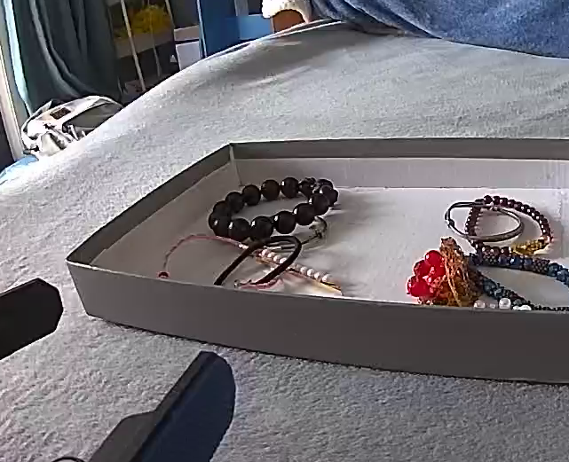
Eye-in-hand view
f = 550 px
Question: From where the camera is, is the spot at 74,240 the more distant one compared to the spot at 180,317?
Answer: Yes

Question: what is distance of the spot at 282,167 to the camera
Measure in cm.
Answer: 41.9

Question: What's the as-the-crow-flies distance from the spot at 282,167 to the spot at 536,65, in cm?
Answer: 51.2

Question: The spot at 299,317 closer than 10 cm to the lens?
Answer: No

